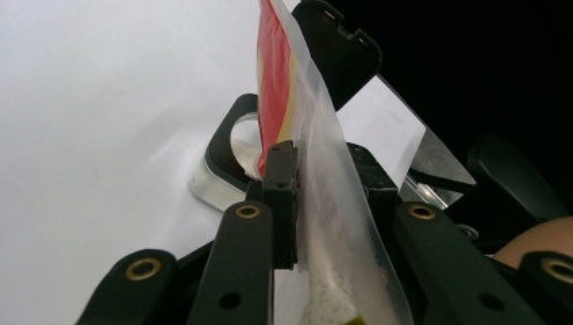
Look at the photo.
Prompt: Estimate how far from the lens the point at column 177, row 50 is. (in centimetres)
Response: 31.1 centimetres.

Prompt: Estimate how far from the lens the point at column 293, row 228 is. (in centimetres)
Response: 8.7 centimetres.

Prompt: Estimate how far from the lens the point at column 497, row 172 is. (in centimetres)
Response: 34.7 centimetres.

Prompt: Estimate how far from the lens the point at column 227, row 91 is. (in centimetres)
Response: 32.1 centimetres.

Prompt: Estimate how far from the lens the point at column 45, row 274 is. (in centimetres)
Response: 20.0 centimetres.

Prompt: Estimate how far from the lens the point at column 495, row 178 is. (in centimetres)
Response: 34.2 centimetres.

